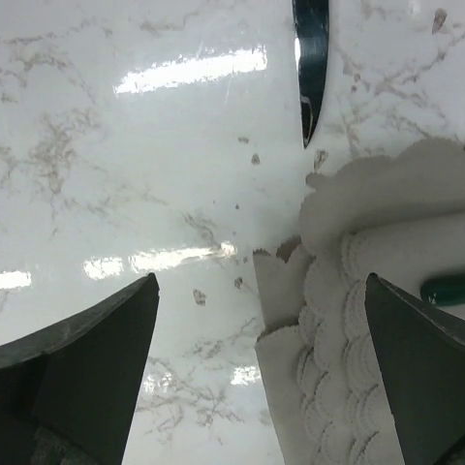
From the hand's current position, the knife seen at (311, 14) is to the right.
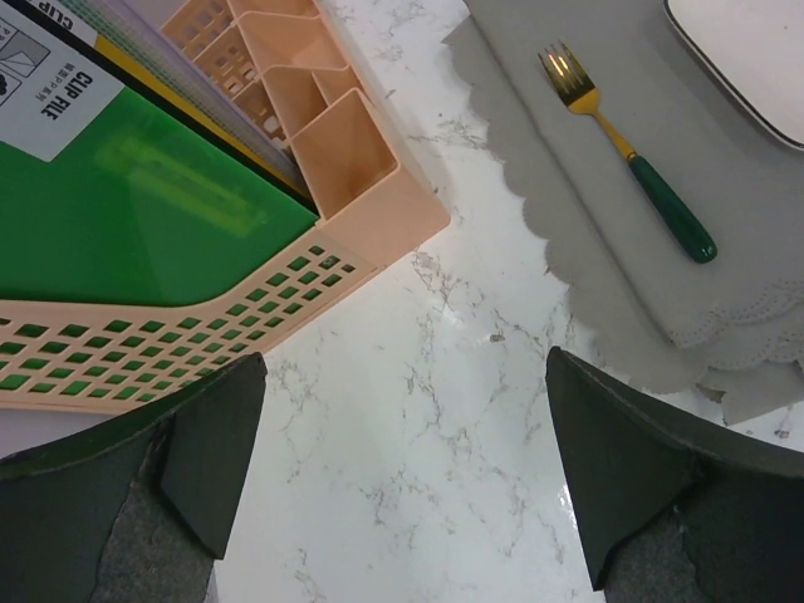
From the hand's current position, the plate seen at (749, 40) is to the right.
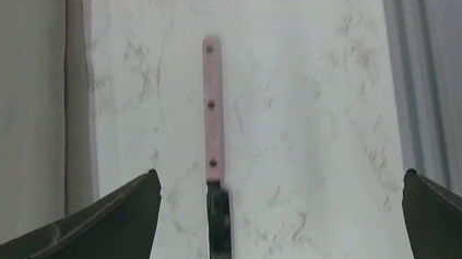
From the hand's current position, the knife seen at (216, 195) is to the left.
